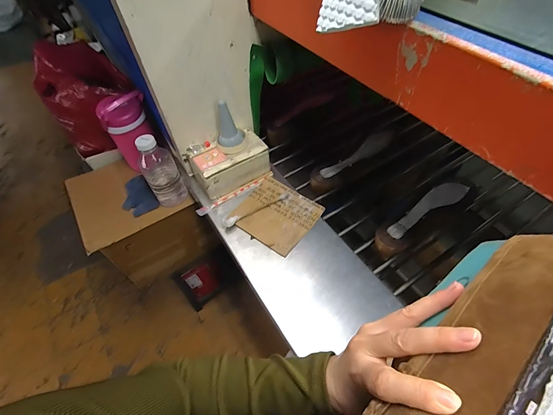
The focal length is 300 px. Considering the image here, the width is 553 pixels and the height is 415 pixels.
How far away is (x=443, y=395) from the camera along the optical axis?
0.562 ft

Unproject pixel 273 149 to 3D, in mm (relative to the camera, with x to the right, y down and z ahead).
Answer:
(-12, -203, 1037)

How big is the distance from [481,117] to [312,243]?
447 mm

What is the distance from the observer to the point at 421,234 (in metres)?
0.73

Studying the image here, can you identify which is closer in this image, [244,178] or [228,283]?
[244,178]

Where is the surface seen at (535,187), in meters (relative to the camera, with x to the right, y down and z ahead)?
(0.277, -0.022, 0.319)

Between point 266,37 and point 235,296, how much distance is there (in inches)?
45.79

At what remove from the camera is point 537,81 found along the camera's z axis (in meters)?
0.27

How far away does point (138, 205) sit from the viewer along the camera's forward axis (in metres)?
0.93

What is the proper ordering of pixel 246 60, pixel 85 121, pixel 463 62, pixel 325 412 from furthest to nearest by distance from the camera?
pixel 85 121 > pixel 246 60 > pixel 463 62 > pixel 325 412

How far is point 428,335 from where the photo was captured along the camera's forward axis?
0.20 m

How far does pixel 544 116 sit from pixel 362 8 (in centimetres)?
21.6

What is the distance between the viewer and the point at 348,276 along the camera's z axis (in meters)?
0.67

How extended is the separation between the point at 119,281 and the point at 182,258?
721mm

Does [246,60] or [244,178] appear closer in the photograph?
[246,60]

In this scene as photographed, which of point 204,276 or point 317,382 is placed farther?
point 204,276

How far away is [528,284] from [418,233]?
0.57 m

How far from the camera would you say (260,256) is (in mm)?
704

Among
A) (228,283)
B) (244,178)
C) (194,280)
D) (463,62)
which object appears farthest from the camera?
(228,283)

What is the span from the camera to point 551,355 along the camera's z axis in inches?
6.76

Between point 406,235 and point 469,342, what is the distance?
572 millimetres

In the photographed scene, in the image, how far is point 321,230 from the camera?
2.412ft

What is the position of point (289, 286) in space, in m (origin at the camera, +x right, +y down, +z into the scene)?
(0.028, 0.176, 0.662)
